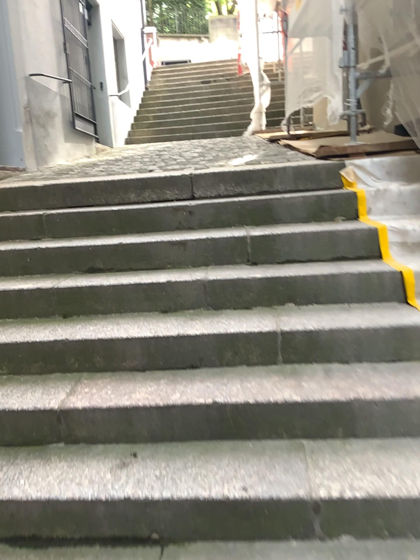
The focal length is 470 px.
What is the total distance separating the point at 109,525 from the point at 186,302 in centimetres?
105

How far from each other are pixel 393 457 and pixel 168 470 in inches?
30.1

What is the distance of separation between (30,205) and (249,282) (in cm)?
164

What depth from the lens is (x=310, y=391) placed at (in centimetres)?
173

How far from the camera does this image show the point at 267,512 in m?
1.43

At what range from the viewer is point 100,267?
2.54 metres

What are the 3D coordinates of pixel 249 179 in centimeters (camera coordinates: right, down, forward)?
(26, -60, 296)

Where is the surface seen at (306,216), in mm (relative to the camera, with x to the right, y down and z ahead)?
(569, -335, 2727)

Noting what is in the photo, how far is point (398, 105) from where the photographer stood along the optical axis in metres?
2.76

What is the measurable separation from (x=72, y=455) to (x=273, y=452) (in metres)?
0.73

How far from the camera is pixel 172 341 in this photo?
2.00m

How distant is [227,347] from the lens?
6.48 feet

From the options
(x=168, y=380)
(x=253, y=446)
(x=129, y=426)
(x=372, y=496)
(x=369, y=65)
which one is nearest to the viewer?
(x=372, y=496)

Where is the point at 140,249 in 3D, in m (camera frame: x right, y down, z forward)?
(-0.39, -0.14, 2.61)

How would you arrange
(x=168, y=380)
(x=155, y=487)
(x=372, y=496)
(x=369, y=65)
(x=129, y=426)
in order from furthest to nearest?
(x=369, y=65), (x=168, y=380), (x=129, y=426), (x=155, y=487), (x=372, y=496)

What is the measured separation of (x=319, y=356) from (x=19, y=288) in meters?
1.56

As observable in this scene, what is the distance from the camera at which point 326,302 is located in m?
2.20

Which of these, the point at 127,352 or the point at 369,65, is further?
the point at 369,65

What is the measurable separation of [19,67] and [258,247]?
340cm

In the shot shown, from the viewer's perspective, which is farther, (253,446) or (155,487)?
(253,446)

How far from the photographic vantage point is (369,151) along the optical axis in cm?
314

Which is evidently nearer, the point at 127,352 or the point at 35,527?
the point at 35,527

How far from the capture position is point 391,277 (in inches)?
85.0
